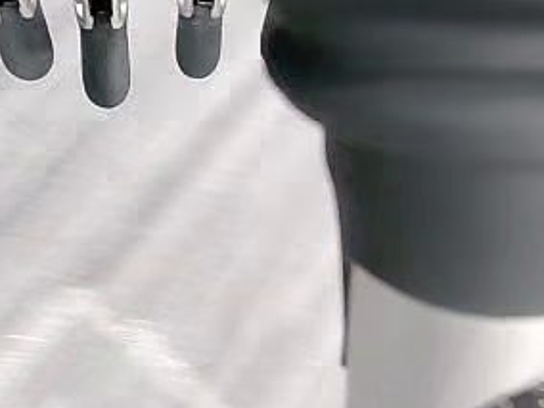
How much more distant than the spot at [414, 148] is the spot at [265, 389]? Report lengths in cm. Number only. 73.9
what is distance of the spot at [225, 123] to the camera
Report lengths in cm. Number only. 72.3
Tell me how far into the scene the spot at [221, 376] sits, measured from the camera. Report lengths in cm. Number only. 73.8
